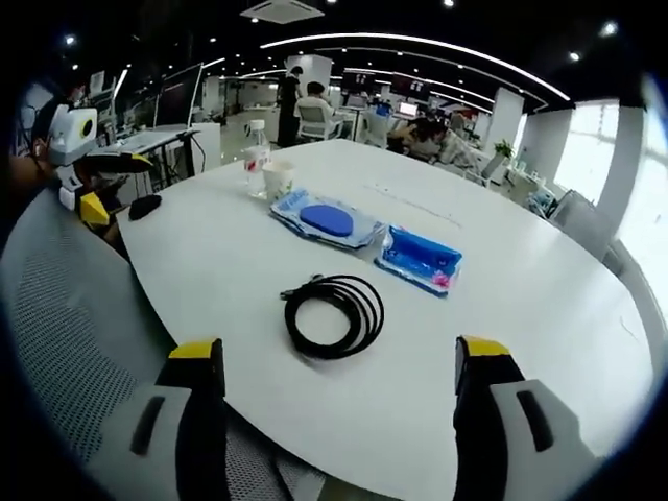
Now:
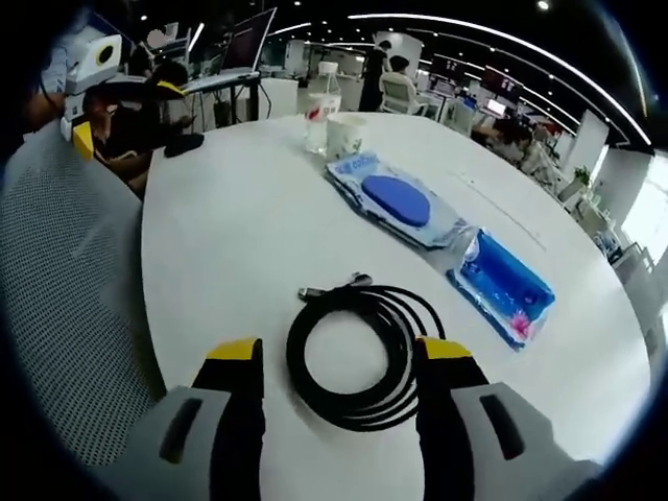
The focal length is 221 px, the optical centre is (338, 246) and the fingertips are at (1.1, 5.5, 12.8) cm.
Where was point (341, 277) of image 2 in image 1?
[304, 278]
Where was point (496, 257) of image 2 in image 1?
[407, 241]
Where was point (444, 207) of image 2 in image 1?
[363, 217]
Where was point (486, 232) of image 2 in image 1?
[397, 226]
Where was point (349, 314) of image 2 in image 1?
[315, 299]
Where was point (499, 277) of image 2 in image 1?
[414, 253]
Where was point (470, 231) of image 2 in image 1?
[384, 229]
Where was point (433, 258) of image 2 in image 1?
[361, 253]
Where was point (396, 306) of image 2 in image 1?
[344, 287]
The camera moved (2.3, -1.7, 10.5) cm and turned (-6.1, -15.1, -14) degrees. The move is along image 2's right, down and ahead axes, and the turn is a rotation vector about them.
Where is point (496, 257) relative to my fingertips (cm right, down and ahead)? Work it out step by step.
Same point in image 1: (407, 241)
Lens distortion: too large to triangulate
Depth ≈ 20.5 cm
Right of the camera ≈ 18.0 cm
Down from the camera ≈ 1.3 cm
From the fingertips = (right, down, depth) - fingertips = (18.0, 1.3, 20.5) - (1.1, 5.5, 12.8) = (16.9, -4.2, 7.7) cm
Is that point where the fingertips would close? no
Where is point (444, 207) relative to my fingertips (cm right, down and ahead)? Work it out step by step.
Same point in image 1: (363, 217)
Lens distortion: small
With the camera's turn undone = (363, 217) rotated by (6.1, 15.1, 14) degrees = (436, 205)
Disparity in x = 436 - 444 = -8 px, too small to triangulate
Depth ≈ 29.4 cm
Right of the camera ≈ 15.5 cm
Down from the camera ≈ -5.7 cm
From the fingertips = (right, down, depth) - fingertips = (15.5, -5.7, 29.4) - (1.1, 5.5, 12.8) = (14.4, -11.2, 16.6) cm
Is that point where the fingertips would close? no
